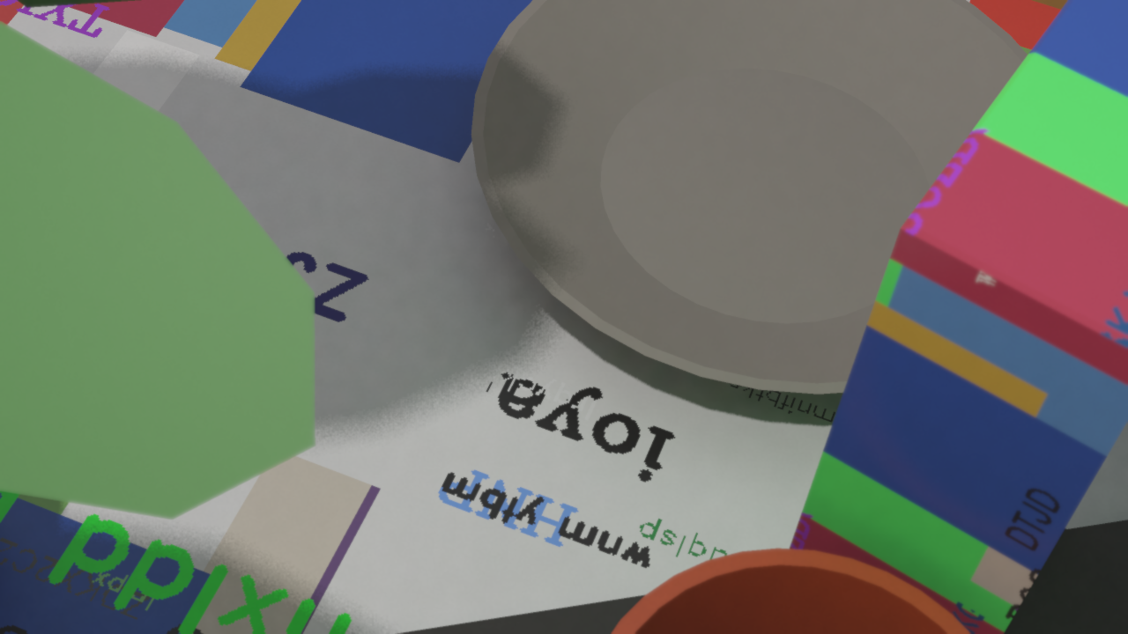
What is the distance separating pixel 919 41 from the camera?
49.7cm

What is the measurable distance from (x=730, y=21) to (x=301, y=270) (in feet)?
0.463

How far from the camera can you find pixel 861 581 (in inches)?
11.29

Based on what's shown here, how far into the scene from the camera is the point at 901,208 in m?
0.475

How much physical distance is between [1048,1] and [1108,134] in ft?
2.212

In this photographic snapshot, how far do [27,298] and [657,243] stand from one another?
275mm

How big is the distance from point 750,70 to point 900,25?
0.141ft

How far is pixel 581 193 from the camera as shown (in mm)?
467

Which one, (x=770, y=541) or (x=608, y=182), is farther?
(x=608, y=182)

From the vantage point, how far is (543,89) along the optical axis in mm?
476

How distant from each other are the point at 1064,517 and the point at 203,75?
29.9 centimetres

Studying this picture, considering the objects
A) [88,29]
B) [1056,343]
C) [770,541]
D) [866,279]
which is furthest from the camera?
[88,29]

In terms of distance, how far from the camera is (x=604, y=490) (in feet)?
1.385

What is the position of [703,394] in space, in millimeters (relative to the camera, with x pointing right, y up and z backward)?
(34, -19, -440)

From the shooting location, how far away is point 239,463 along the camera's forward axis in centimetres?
19.7

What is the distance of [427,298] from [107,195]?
249 millimetres

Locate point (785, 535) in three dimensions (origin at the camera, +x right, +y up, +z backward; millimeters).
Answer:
(51, -51, -418)

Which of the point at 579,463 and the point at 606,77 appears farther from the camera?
the point at 606,77

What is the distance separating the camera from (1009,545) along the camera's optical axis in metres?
0.277

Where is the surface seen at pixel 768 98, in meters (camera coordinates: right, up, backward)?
(0.056, 0.060, -0.496)

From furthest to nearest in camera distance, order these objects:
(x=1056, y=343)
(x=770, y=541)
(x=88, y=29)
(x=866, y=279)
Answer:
(x=88, y=29) → (x=866, y=279) → (x=770, y=541) → (x=1056, y=343)

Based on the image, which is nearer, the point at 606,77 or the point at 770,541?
the point at 770,541

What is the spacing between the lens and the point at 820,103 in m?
0.496
